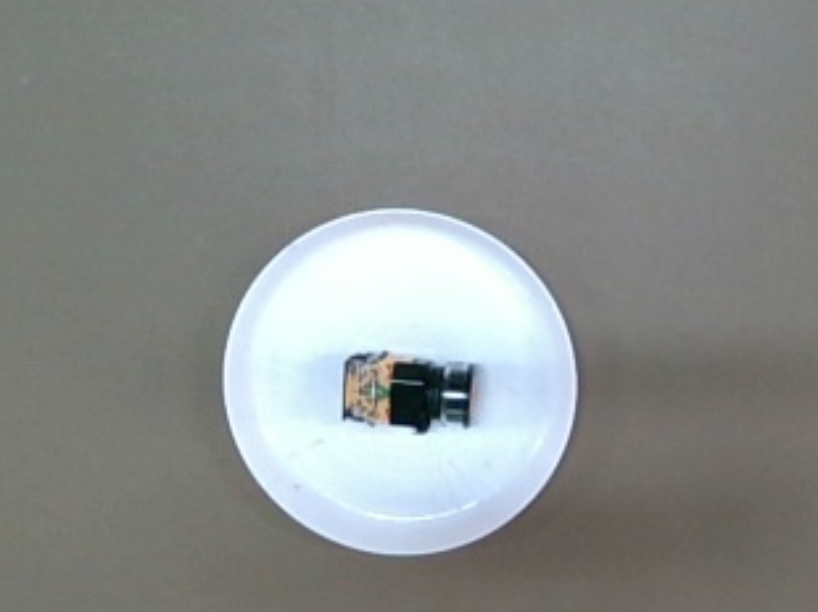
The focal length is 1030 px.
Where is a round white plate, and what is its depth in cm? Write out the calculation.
Position in the image: (407, 280)
Edge pixels: (225, 381), (576, 381)
Apparent span = 576 - 225 = 351 px
Physical span ≈ 18.5 cm
Distance from the camera = focal length * physical span / apparent span = 1030 * 18.5 / 351 = 54.3 cm
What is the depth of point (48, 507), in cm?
56.1
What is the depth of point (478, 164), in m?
0.532
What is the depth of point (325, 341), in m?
0.542
